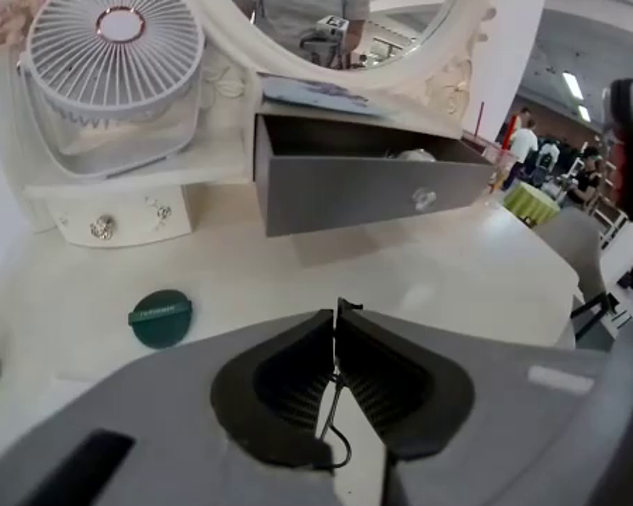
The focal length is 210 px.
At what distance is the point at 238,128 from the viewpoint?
0.253 metres

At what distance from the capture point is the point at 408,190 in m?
0.147

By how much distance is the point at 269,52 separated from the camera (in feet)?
0.609

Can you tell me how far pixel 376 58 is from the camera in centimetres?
24.4

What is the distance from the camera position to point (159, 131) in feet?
0.635

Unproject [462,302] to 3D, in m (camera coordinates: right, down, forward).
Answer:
(0.177, 0.069, 0.234)

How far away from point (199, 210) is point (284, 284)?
0.536 feet

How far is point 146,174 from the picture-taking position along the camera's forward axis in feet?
0.513

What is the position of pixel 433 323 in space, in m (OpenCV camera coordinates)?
(0.124, 0.082, 0.213)

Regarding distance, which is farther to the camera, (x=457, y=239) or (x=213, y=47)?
(x=457, y=239)

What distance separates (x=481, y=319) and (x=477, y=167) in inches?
7.17

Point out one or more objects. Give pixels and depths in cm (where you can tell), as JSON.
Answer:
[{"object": "open grey drawer box", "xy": [363, 194], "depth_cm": 13.5}, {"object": "white desk fan", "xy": [117, 51]}, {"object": "round dark green compact", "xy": [162, 318], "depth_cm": 16.5}]

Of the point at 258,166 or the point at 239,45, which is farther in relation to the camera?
the point at 239,45

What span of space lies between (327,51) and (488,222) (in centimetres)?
45.4

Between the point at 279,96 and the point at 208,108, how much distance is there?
0.166 m

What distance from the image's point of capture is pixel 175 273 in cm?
20.9

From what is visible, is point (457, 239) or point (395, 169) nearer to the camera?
point (395, 169)

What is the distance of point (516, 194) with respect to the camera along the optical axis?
1.834 meters
